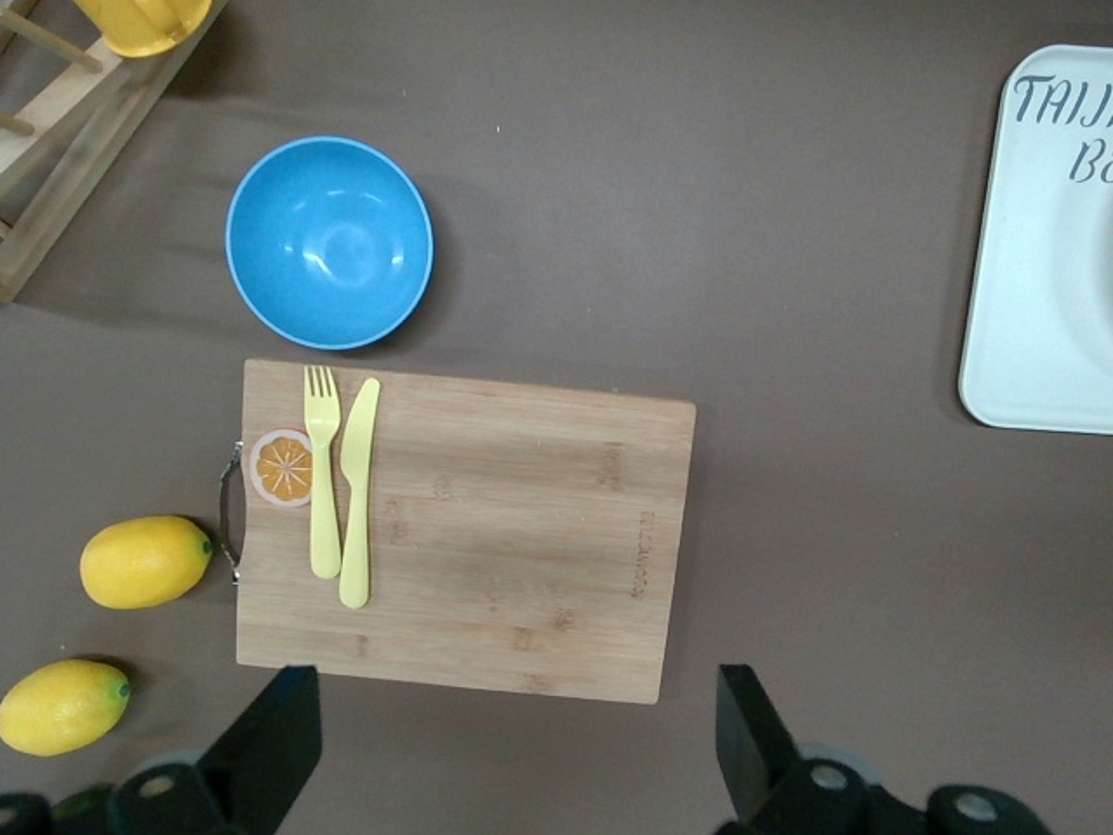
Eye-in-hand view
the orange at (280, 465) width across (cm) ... 4.5
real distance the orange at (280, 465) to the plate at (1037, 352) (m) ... 0.565
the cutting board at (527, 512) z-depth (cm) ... 49.9
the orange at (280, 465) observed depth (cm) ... 48.7
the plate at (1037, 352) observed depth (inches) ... 19.6
